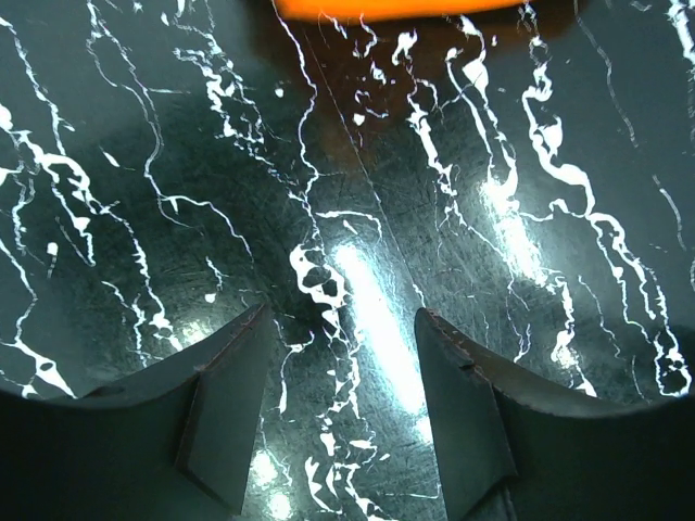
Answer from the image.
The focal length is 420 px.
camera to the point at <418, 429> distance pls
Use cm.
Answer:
roughly 25.9 cm
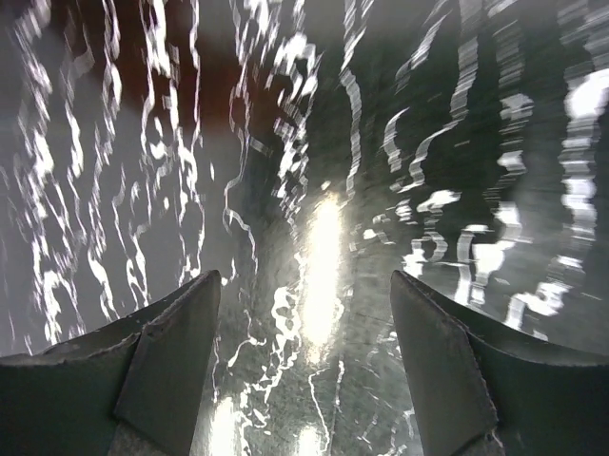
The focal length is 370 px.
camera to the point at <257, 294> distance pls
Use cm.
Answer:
roughly 31.4 cm
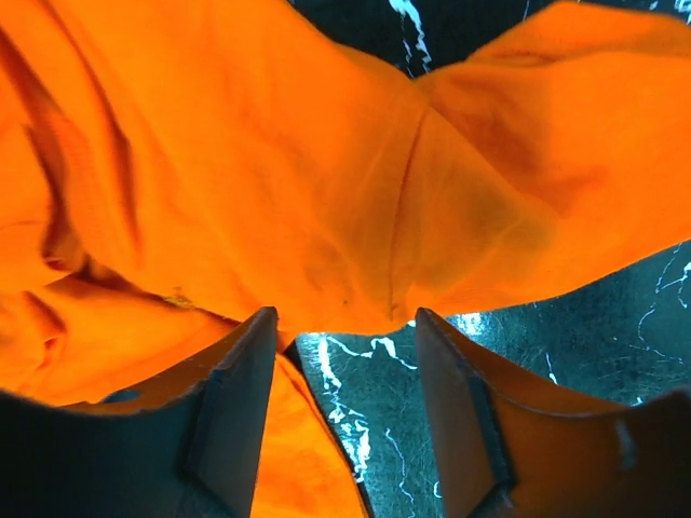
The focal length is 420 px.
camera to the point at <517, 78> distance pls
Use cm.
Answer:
roughly 12.9 cm
